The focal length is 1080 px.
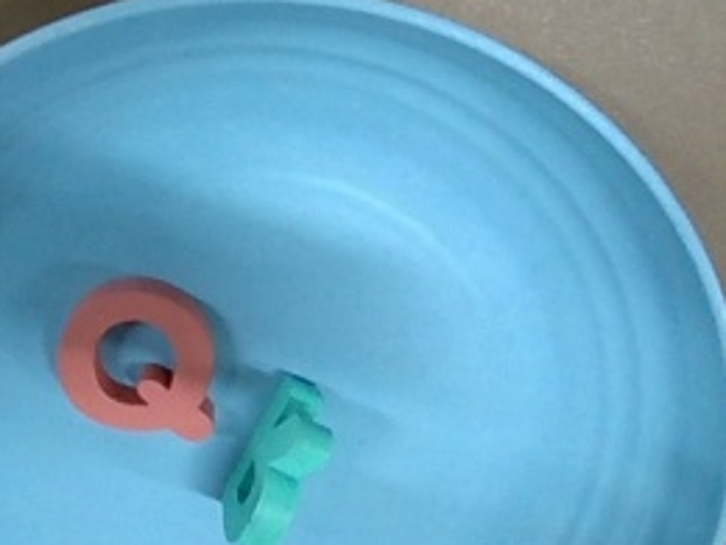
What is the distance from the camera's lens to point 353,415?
240 millimetres

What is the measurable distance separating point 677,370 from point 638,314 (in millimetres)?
14

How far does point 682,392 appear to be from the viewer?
0.762 feet

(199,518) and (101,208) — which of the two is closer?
(101,208)

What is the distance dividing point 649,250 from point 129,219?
103mm

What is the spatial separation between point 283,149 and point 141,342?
0.05 meters

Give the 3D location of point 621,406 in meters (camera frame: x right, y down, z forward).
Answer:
(0.054, 0.028, 0.240)

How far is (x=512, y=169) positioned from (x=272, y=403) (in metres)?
0.07

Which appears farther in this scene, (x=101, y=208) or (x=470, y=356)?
(x=470, y=356)

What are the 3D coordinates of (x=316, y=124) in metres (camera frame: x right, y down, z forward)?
(-0.009, -0.029, 0.213)

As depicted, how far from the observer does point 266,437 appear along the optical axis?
0.749 feet

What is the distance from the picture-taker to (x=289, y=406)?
0.23m

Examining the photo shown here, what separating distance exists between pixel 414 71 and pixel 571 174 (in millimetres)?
37

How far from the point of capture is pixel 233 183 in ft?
0.71

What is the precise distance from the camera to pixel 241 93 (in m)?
0.21

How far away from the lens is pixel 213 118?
0.21 metres

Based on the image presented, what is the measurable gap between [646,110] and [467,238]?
0.04 metres

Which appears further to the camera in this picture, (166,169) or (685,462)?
(685,462)

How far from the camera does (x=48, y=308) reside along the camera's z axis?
0.22m

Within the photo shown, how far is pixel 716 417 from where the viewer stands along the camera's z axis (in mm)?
227

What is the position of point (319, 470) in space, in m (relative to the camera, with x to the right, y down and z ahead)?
(-0.010, 0.043, 0.243)
